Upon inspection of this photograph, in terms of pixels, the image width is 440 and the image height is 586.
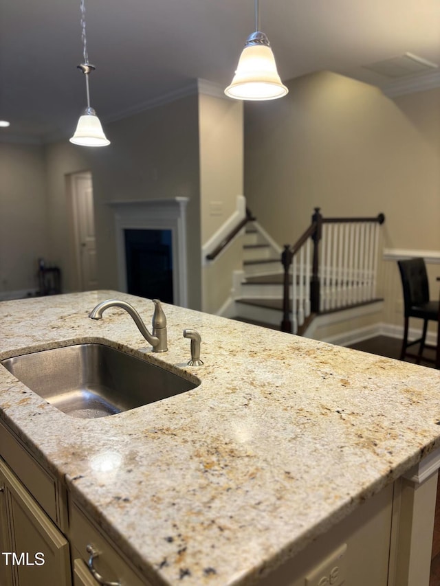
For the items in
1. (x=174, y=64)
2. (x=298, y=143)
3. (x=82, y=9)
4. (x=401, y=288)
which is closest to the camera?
(x=82, y=9)

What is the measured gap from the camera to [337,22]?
2.99 m

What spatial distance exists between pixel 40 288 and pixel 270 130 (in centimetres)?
463

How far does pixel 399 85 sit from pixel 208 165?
2107 millimetres

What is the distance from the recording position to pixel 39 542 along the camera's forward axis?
1.07m

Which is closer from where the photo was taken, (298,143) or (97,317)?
(97,317)

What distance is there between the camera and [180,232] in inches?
189

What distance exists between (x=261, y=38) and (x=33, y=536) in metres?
1.79

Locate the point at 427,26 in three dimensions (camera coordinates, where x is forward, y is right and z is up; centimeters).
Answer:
(307, 144, 185)

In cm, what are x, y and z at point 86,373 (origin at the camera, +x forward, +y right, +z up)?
(177, -54, -32)

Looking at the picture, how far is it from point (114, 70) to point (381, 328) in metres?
3.90

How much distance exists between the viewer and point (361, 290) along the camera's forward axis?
493cm

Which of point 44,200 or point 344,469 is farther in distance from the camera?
point 44,200

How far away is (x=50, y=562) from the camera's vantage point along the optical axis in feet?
3.34

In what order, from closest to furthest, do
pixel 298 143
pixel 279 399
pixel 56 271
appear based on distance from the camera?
1. pixel 279 399
2. pixel 298 143
3. pixel 56 271

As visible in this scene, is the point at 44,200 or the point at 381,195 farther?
the point at 44,200

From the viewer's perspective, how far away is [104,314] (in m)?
2.15

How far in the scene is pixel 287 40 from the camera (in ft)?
10.8

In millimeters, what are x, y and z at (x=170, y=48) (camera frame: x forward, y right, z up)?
(3479, -393, 1928)

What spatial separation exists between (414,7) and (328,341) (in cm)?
290

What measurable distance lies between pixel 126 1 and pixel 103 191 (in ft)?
11.6

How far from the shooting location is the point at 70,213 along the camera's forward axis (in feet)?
23.6

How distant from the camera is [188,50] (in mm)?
3518
